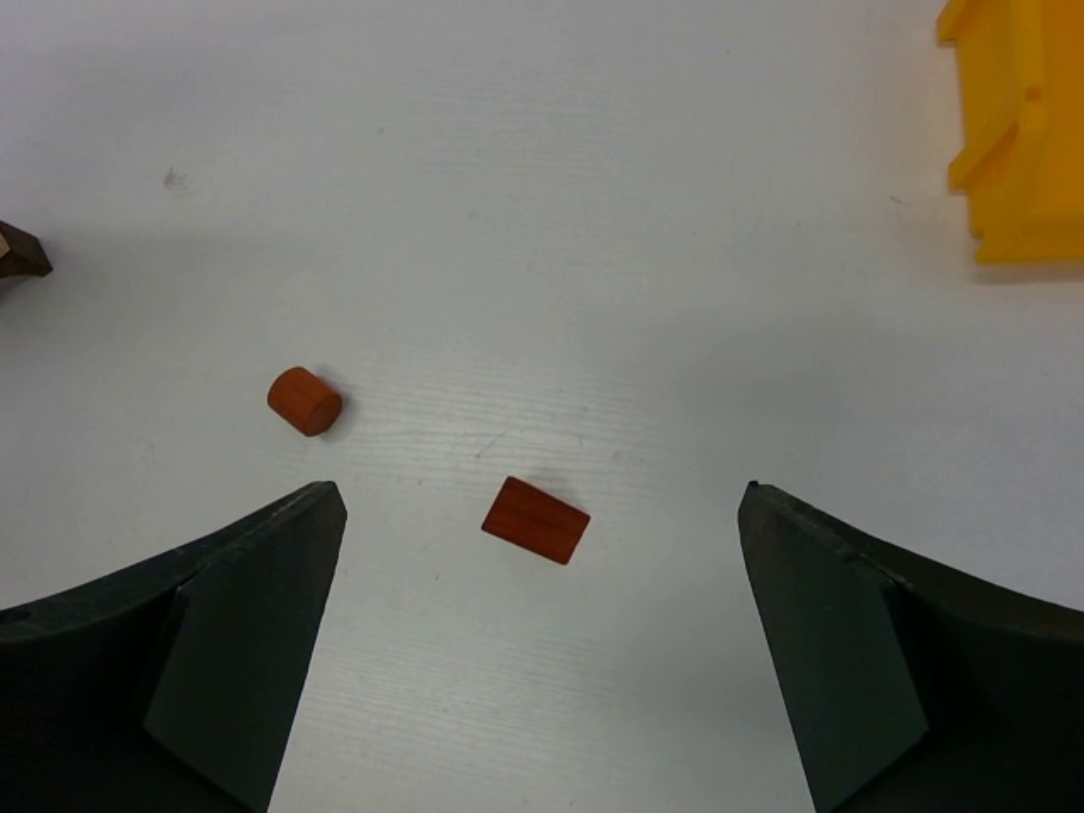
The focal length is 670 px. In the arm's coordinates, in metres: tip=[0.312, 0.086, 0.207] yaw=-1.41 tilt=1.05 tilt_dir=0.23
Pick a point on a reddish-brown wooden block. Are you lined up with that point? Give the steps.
Reddish-brown wooden block: at (529, 517)
Going straight down, the gripper lands at: (593, 516)
Offset right in the image ≈ -0.030 m
Offset up in the image ≈ 0.000 m
Image right, in the arm's axes = (cos(yaw), sin(yaw)) = (cos(-1.41), sin(-1.41)) = (0.160, -0.987)
Image up, in the arm's axes = (-sin(yaw), cos(yaw)) = (0.987, 0.160)
Move = offset right * image right + offset up * image up = -0.030 * (0.160, -0.987) + 0.000 * (0.987, 0.160) = (-0.005, 0.030) m
Goal = tip + move = (0.312, 0.086) + (-0.005, 0.030) = (0.307, 0.116) m
Length of the move = sqrt((-0.005)^2 + 0.030^2) = 0.030 m
Lined up (within 0.02 m)? 0.030 >= 0.02, so no
